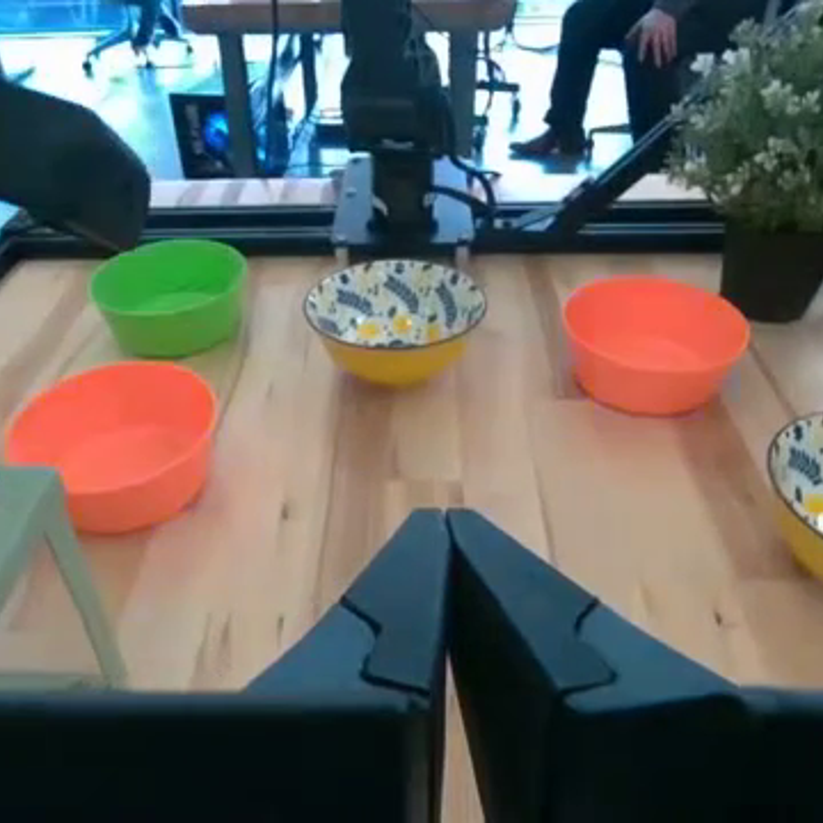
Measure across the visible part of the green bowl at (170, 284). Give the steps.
Actual span ≈ 11.4 cm
Edges: (92, 299), (241, 299)
Span in the image = 241 − 92 = 149 px
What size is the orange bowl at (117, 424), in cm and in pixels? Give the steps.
Actual span ≈ 11.9 cm
Edges: (5, 446), (209, 446)
Span in the image = 209 − 5 = 204 px
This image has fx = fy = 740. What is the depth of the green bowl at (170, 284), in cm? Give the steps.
Distance = focal length × actual span / span in the image = 740 × 11.4 / 149 = 56.6 cm
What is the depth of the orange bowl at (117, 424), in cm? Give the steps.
Distance = focal length × actual span / span in the image = 740 × 11.9 / 204 = 43.2 cm
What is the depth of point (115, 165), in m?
0.19
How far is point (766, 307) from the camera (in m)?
0.56
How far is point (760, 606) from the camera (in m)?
0.36
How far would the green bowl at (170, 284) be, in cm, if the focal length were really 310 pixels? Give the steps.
Distance = focal length × actual span / span in the image = 310 × 11.4 / 149 = 23.7 cm
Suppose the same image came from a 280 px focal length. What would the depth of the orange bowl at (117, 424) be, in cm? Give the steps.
Distance = focal length × actual span / span in the image = 280 × 11.9 / 204 = 16.3 cm
